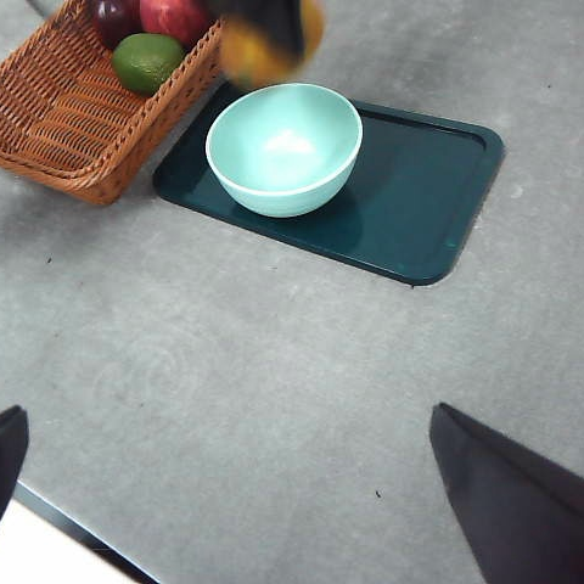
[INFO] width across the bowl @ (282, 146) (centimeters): 12
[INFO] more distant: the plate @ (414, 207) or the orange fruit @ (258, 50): plate
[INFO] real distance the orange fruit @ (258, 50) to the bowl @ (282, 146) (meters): 0.16
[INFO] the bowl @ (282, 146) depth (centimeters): 47
